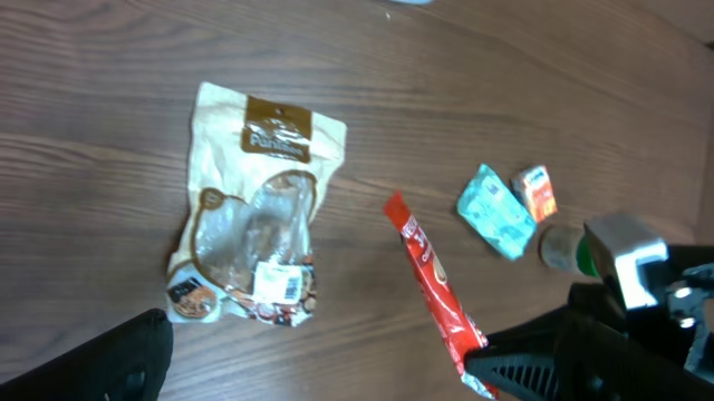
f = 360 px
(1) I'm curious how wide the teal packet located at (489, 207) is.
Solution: Roughly 0.073 m.
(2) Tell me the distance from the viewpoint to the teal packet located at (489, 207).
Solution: Roughly 0.488 m.
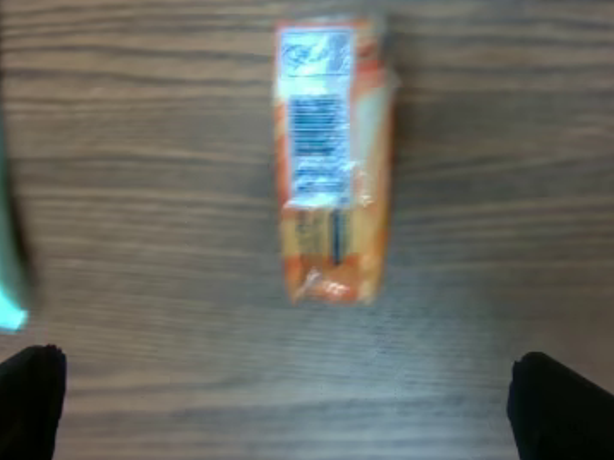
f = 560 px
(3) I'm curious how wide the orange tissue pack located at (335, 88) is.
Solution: Roughly 0.029 m.
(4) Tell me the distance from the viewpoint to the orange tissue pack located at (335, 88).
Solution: Roughly 0.132 m.
